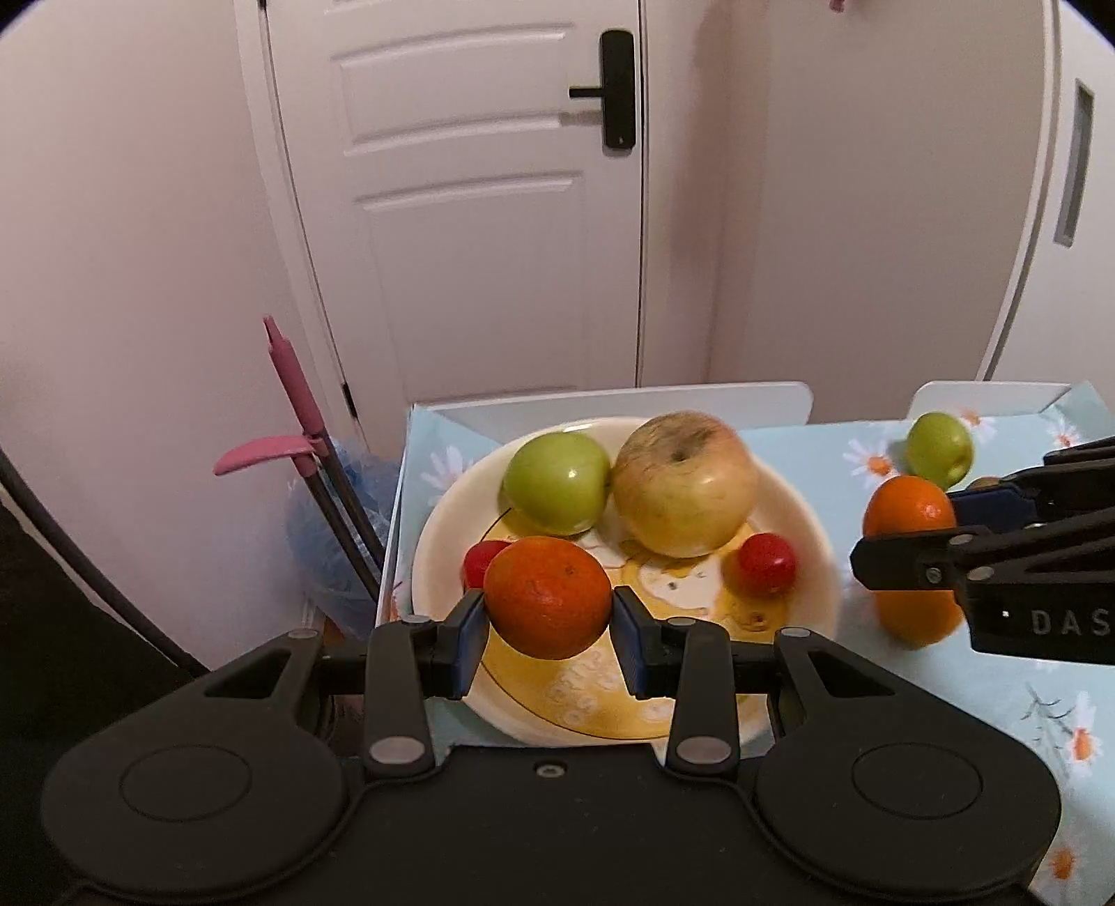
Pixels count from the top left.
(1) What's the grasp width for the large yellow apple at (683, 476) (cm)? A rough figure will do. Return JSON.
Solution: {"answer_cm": 7}
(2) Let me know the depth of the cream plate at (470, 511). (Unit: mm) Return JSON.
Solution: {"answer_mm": 272}
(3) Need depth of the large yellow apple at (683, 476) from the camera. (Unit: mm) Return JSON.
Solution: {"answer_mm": 227}
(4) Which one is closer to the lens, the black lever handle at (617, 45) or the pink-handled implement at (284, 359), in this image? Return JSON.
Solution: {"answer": "pink-handled implement"}
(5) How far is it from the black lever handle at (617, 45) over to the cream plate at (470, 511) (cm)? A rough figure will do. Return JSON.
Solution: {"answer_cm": 102}
